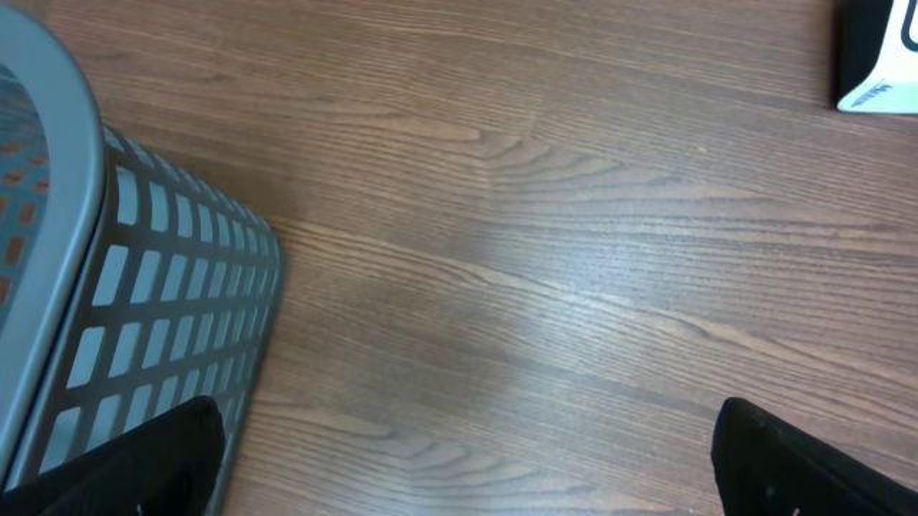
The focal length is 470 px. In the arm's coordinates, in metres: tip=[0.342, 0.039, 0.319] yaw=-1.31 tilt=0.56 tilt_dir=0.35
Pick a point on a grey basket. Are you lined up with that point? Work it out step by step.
Grey basket: pixel (141, 280)
Where the gripper would land: (478, 332)
Offset right in the picture ≈ -0.158 m
Offset up in the picture ≈ 0.034 m
Picture right, in the arm's axes = (cos(yaw), sin(yaw)) = (cos(-1.31), sin(-1.31)) = (0.258, -0.966)
Picture up, in the arm's axes = (-sin(yaw), cos(yaw)) = (0.966, 0.258)
Move = offset right × picture right + offset up × picture up = -0.158 × (0.258, -0.966) + 0.034 × (0.966, 0.258) = (-0.008, 0.161) m
Goal = tip + move = (0.342, 0.039) + (-0.008, 0.161) = (0.334, 0.200) m
Length of the move = √((-0.008)² + 0.161²) = 0.161 m
Lined up (within 0.02 m)? 0.161 ≥ 0.02, so no
